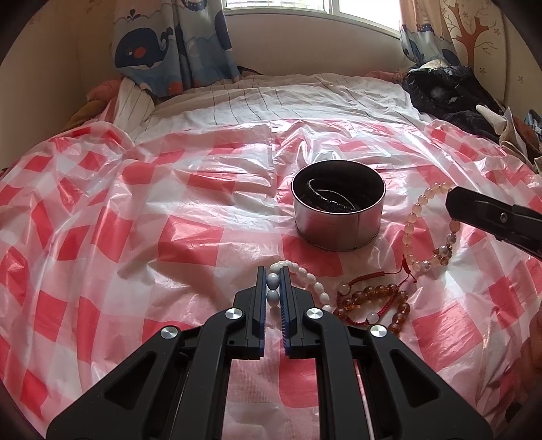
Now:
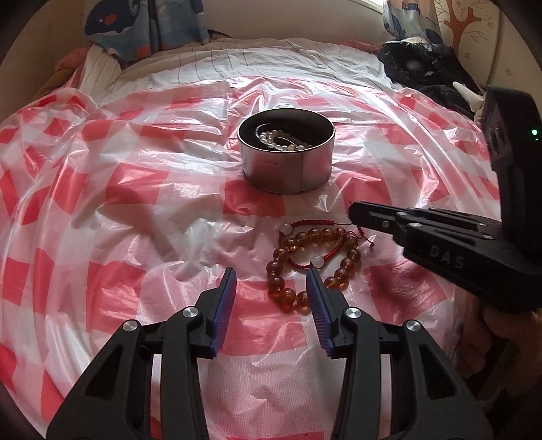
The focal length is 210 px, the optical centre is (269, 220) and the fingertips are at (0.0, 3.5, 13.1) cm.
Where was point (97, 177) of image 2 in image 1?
[145, 228]
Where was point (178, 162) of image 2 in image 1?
[230, 216]
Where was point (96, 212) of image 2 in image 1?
[147, 266]
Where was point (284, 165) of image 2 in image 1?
[340, 225]
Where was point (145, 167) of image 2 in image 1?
[198, 221]
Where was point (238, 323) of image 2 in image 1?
[301, 379]
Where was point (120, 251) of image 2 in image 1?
[178, 311]
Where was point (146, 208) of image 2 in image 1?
[205, 269]
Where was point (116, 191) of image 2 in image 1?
[169, 247]
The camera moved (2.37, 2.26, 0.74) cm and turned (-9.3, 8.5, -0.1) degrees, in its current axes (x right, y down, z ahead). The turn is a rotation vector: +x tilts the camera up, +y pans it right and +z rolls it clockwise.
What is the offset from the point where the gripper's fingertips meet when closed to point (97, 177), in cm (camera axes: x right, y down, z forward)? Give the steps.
Match in image 1: (145, 228)
Lens distortion: too large to triangulate
Estimated depth ≈ 15.3 cm
Right of the camera ≈ -17.2 cm
Down from the camera ≈ -4.3 cm
From the fingertips = (right, down, depth) − fingertips = (-17.2, -4.3, 15.3) − (0.0, 3.5, 13.1) = (-17.2, -7.8, 2.2) cm
Between the fingers? no
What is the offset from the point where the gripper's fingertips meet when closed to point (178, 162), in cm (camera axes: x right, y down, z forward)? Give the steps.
Match in image 1: (230, 216)
Lens distortion: too large to triangulate
Estimated depth ≈ 20.0 cm
Right of the camera ≈ -9.6 cm
Down from the camera ≈ -6.2 cm
From the fingertips = (right, down, depth) − fingertips = (-9.6, -6.2, 20.0) − (0.0, 3.5, 13.1) = (-9.6, -9.7, 6.9) cm
Between the fingers? no
